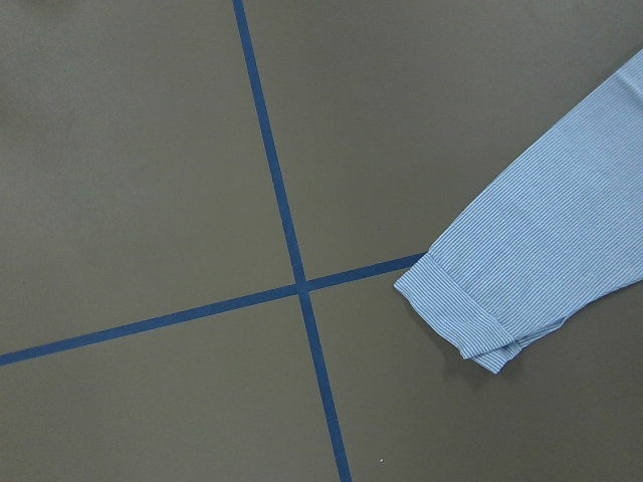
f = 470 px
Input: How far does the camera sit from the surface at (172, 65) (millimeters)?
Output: Seen from the camera, the surface at (172, 65) lies at a depth of 476 mm.
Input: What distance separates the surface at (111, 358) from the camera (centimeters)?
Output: The estimated depth of the surface at (111, 358) from the camera is 43.8 cm.
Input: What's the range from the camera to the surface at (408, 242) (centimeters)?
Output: The surface at (408, 242) appears at a camera distance of 43.1 cm.
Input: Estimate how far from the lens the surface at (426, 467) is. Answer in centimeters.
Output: Seen from the camera, the surface at (426, 467) lies at a depth of 40.3 cm.
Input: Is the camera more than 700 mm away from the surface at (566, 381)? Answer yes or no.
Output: No
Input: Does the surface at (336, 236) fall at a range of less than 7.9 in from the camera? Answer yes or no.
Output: No
